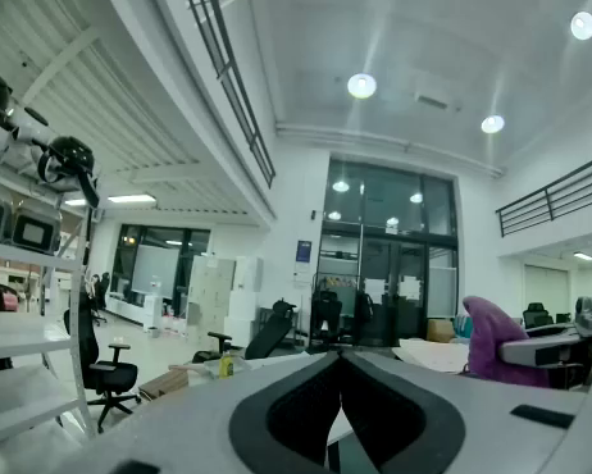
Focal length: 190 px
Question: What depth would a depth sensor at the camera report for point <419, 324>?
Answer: 3.42 m

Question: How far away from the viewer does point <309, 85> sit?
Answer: 3.48 m

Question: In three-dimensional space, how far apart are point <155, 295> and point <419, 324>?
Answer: 5.84 m

